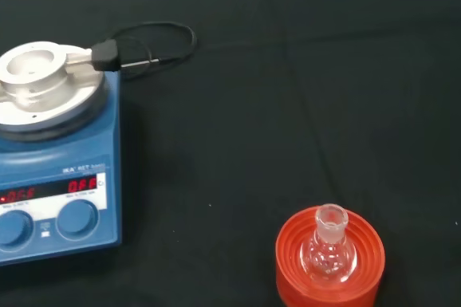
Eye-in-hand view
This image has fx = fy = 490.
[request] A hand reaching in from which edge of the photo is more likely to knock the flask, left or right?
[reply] right
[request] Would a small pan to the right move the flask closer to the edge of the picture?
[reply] no
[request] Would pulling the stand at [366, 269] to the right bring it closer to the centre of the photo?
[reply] no
